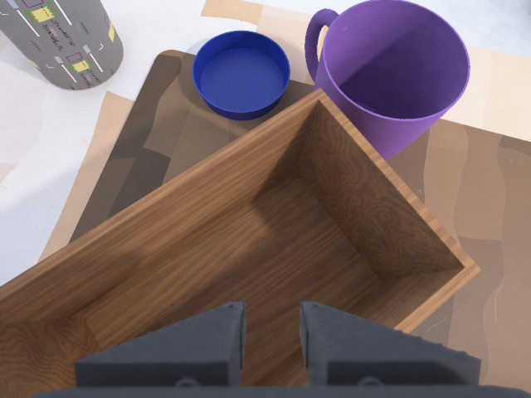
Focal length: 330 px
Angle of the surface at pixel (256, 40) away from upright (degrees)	11
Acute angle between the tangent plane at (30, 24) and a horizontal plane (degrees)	90
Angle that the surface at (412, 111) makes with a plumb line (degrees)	6
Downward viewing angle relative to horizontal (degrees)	73
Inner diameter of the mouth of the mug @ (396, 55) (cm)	8.3
